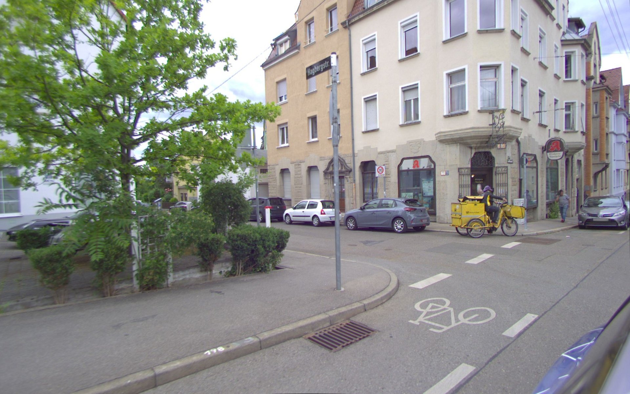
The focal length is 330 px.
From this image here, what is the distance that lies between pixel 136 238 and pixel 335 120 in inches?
140

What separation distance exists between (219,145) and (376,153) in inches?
481

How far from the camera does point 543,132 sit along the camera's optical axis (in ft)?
59.9

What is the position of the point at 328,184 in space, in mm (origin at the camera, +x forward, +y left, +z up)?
(21501, -1179, 582)

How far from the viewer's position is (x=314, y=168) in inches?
907

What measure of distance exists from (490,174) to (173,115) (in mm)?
14133

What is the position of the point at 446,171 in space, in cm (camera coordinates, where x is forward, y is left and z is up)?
(1543, -644, 98)

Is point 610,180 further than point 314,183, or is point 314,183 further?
point 610,180

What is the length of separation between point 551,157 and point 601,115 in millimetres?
15752

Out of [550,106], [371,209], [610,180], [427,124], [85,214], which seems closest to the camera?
[85,214]

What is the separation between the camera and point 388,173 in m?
17.9

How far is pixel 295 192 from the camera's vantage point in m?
24.1

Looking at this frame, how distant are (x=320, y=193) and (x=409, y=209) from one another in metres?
10.1

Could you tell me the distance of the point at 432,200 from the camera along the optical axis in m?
16.4

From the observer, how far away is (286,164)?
2490 cm

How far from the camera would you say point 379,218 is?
13826mm

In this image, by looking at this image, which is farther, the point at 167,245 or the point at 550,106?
the point at 550,106

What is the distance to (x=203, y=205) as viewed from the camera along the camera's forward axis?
8.40 meters

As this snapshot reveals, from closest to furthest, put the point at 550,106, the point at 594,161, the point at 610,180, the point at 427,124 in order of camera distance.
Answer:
the point at 427,124
the point at 550,106
the point at 594,161
the point at 610,180

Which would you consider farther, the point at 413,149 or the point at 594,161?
the point at 594,161

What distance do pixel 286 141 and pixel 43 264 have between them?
1967cm

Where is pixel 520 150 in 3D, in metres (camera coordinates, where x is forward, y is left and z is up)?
(15.67, -10.09, 1.99)

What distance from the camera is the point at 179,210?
5193 mm
